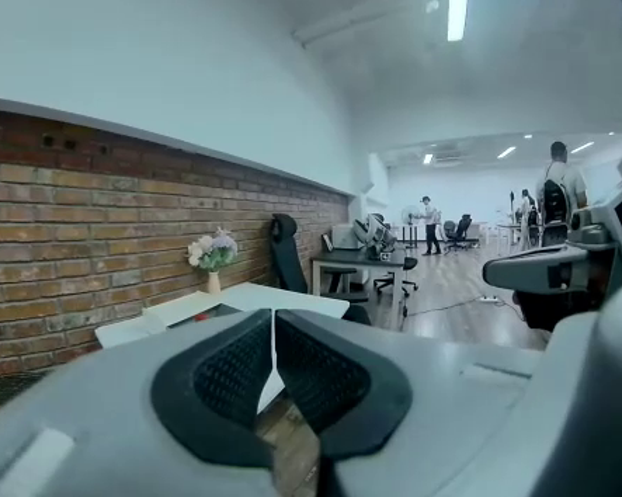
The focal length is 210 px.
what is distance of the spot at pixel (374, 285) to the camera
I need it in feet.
11.2
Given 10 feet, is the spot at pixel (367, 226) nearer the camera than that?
Yes.
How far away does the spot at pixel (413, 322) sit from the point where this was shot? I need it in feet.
7.6
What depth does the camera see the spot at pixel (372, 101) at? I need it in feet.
9.0
